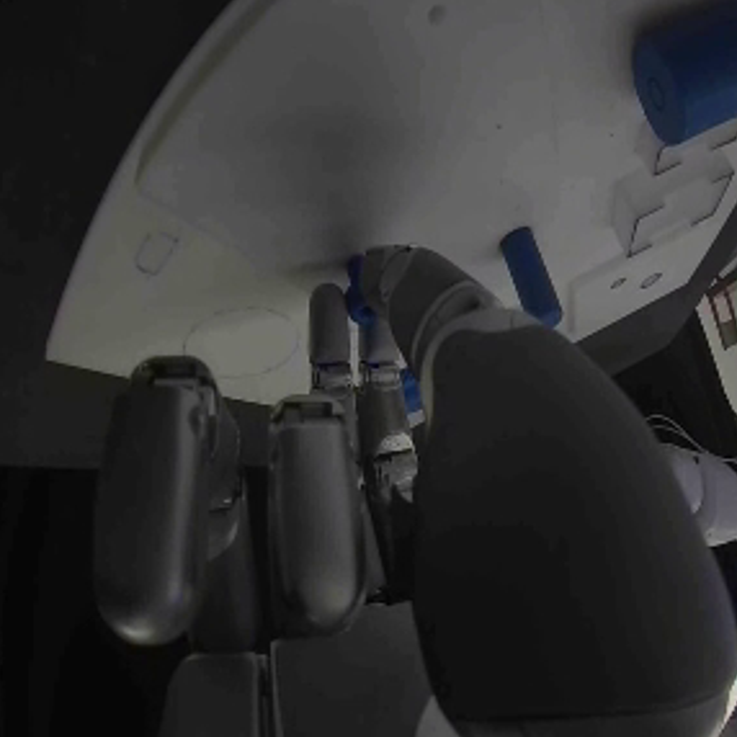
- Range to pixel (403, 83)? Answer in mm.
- roughly 79 millimetres
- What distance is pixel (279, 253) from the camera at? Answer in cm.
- roughly 11.9 centimetres
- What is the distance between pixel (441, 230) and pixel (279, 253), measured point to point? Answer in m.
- roughly 0.062 metres
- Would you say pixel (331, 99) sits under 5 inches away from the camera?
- yes
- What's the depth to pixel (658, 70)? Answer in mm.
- roughly 69 millimetres
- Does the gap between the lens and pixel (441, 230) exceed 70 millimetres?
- yes
